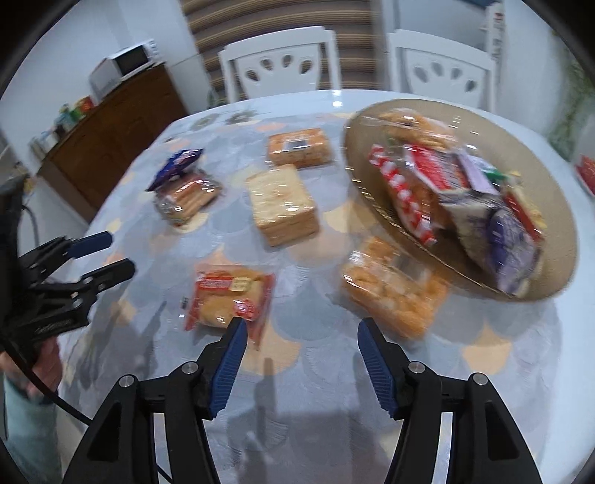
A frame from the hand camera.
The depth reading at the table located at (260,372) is 6 inches.
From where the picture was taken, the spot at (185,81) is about 49 inches away.
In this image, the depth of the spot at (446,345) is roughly 6 inches.
